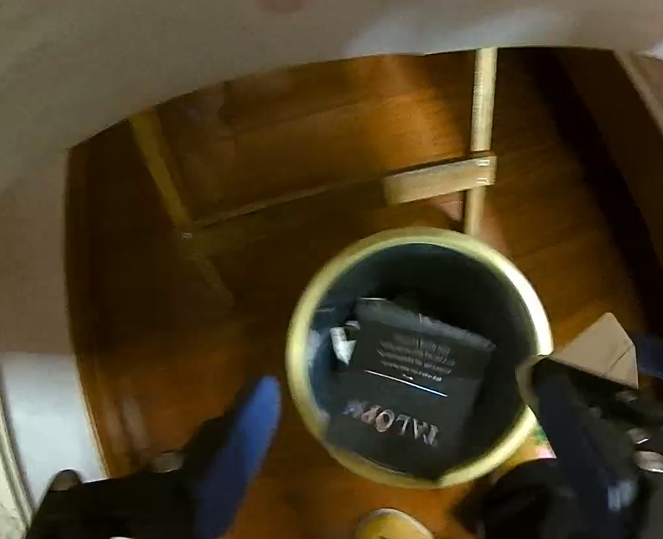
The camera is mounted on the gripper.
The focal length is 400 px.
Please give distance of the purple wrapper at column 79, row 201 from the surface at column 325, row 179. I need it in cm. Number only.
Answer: Not in frame.
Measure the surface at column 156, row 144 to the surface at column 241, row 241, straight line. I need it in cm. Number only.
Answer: 16.9
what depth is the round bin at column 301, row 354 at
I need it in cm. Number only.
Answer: 35.4
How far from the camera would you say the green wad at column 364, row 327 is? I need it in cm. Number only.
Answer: Green wad not found.
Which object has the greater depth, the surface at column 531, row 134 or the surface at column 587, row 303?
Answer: surface at column 531, row 134
